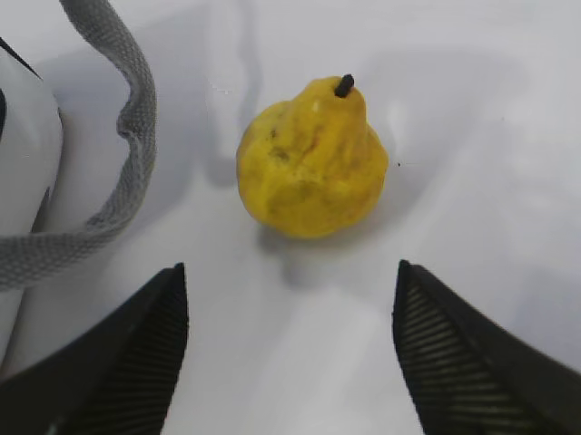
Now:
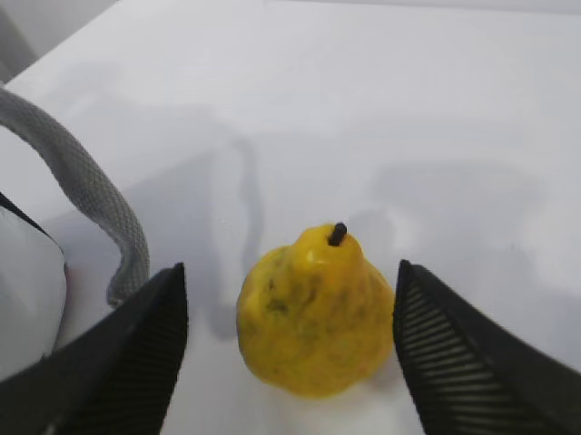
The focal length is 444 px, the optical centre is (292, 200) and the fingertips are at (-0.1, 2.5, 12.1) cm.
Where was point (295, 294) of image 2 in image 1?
[297, 142]
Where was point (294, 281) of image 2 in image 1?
[298, 129]
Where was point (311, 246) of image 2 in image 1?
[317, 97]
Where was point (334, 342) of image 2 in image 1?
[328, 188]
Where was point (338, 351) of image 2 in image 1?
[331, 197]
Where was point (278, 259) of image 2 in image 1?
[280, 111]
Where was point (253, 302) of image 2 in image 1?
[255, 149]
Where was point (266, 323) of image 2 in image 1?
[266, 169]
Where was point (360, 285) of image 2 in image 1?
[359, 139]
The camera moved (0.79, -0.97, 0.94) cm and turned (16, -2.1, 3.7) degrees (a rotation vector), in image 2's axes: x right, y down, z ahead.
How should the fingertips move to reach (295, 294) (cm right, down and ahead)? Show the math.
Same point in image 1: (297, 142)
Lens distortion: small
Corrected for the turn = (297, 142) rotated by (-16, 2.1, -3.7) degrees = (314, 266)
Parallax in y = 266 - 294 = -28 px
Pixels from centre = 266 - 200 = 66 px
Depth = (focal length · move down - pixels from centre · move ahead) / parallax = (444 · (-0.97) - 66 · 0.94) / (-28) = (-430.68 - 62.04) / (-28) = -492.72 / (-28) = 17.6 cm
Right of the camera = (x - centre x) · depth / focal length = (295 - 292) · 17.6 / 444 = 0.1 cm
Down from the camera = (y - centre y) · depth / focal length = (294 - 200) · 17.6 / 444 = 3.7 cm
From the fingertips = (right, down, depth) - fingertips = (0.1, 3.7, 17.6) - (-0.1, 2.5, 12.1) = (0.2, 1.2, 5.5) cm
Would closing now pinch that exact spot? no
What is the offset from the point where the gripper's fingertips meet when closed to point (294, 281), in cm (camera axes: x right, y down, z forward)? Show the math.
Same point in image 1: (298, 129)
Lens distortion: small
Corrected for the turn = (298, 129) rotated by (-16, 2.1, -3.7) degrees = (314, 253)
Parallax in y = 253 - 281 = -28 px
Pixels from centre = 253 - 200 = 53 px
Depth = (focal length · move down - pixels from centre · move ahead) / parallax = (444 · (-0.97) - 53 · 0.94) / (-28) = (-430.68 - 49.82) / (-28) = -480.5 / (-28) = 17.2 cm
Right of the camera = (x - centre x) · depth / focal length = (294 - 292) · 17.2 / 444 = 0.1 cm
Down from the camera = (y - centre y) · depth / focal length = (281 - 200) · 17.2 / 444 = 3.1 cm
From the fingertips = (right, down, depth) - fingertips = (0.1, 3.1, 17.2) - (-0.1, 2.5, 12.1) = (0.2, 0.6, 5.1) cm
Would closing now pinch that exact spot? no
